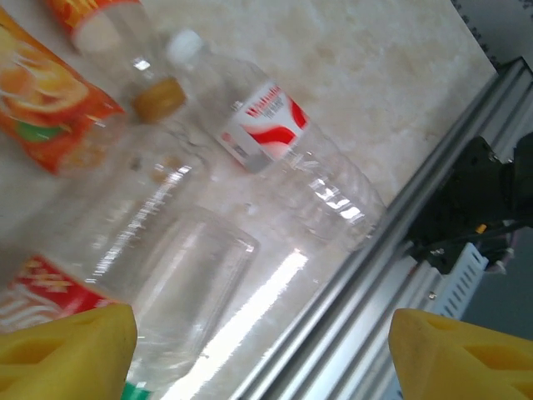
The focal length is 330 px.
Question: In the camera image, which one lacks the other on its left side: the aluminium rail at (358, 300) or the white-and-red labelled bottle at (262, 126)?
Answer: the white-and-red labelled bottle

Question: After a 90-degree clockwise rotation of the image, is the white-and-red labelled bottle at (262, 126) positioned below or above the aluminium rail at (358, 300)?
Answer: above

